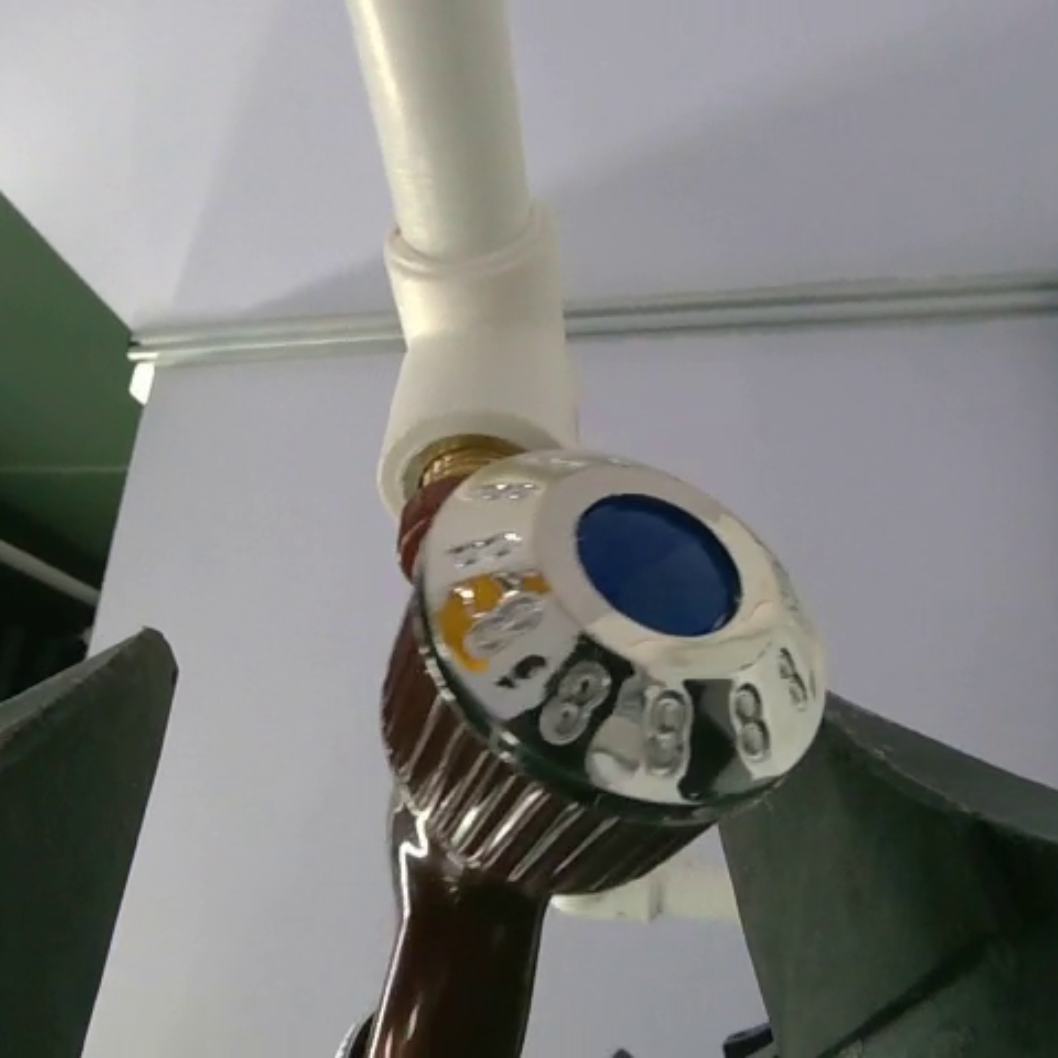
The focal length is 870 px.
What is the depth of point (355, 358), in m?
0.940
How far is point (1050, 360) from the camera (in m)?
0.768
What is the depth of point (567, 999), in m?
0.682
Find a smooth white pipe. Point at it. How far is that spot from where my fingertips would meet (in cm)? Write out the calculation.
Where the fingertips would meet: at (432, 653), depth ≈ 14.9 cm
Smooth white pipe: at (437, 56), depth ≈ 13.2 cm
Ahead = object depth − fingertip depth = 13.2 − 14.9 = -1.7 cm
Right of the fingertips ≈ 0.1 cm
Down from the fingertips ≈ -9.4 cm
Straight-line distance = √(ahead² + right² + down²) = √((-1.7)² + 0.1² + (-9.4)²) = 9.6 cm
